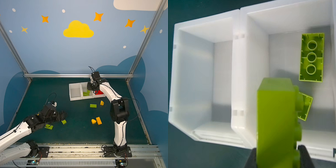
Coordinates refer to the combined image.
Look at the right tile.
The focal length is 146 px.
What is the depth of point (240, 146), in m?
0.220
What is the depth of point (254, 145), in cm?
20.3
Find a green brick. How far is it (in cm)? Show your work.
Pixel: (274, 122)
Endpoints: (256, 143), (296, 144)
Size in the image = √((296 − 256)² + (144 − 143)²) = 40 px
True size ≈ 2.0 cm
Depth = focal length × true size ÷ size in the image = 146 × 2.0 ÷ 40 = 7.3 cm
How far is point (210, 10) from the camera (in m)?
0.308
